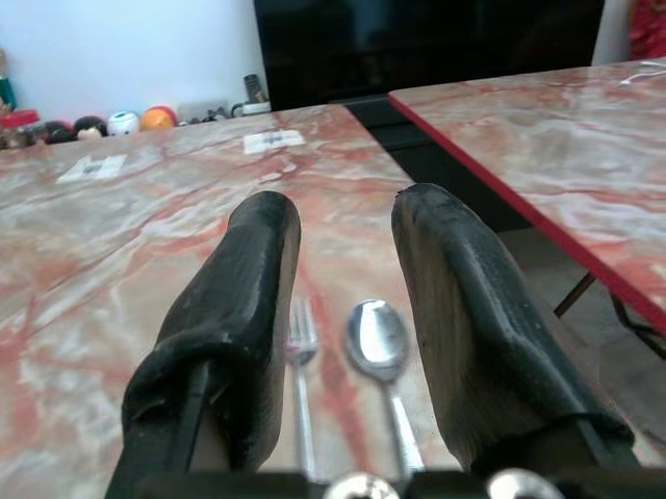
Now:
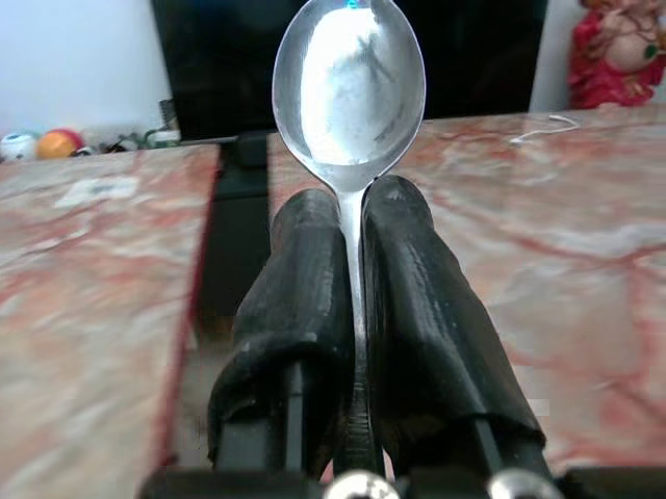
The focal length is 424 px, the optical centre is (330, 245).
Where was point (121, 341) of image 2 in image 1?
hidden
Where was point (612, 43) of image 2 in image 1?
out of view
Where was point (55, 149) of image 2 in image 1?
[158, 124]
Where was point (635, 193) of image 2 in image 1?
out of view
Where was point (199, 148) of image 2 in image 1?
[326, 108]
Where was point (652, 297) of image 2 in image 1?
out of view
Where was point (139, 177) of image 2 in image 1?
[296, 131]
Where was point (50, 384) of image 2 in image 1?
[377, 249]
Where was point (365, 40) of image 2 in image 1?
out of view
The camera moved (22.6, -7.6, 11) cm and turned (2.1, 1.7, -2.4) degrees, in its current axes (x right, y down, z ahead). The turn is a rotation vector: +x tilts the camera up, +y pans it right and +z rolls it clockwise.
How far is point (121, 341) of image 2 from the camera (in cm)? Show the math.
Same point in image 1: hidden, so can't triangulate
Depth by eye ≈ 32.8 cm
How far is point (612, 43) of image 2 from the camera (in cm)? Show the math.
Same point in image 1: out of view, so can't triangulate
Depth by eye ≈ 123.8 cm
